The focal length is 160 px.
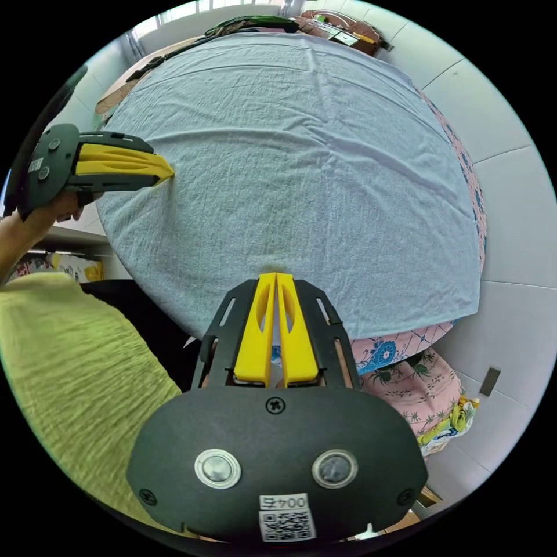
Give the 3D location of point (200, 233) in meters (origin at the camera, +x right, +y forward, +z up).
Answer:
(-0.071, 0.129, 0.043)

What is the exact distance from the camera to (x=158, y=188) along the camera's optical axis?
0.12 m

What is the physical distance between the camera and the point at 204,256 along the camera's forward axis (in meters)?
0.13

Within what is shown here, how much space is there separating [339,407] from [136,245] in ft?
0.65

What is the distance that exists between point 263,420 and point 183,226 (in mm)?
154

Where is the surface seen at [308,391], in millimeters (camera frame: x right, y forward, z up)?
(10, 48, -38)

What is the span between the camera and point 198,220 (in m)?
0.13

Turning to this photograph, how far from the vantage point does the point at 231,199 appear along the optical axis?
12.8cm

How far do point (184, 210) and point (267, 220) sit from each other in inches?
3.07

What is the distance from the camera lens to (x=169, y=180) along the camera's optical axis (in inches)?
4.61

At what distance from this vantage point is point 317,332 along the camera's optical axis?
7.5cm

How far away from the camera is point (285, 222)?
137 millimetres

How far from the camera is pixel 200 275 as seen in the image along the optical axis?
5.46 inches

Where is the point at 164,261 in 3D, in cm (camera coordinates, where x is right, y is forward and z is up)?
(-11.1, 13.0, 1.9)

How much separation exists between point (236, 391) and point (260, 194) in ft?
0.47

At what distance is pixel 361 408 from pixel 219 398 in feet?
0.16

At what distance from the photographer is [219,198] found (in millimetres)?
127
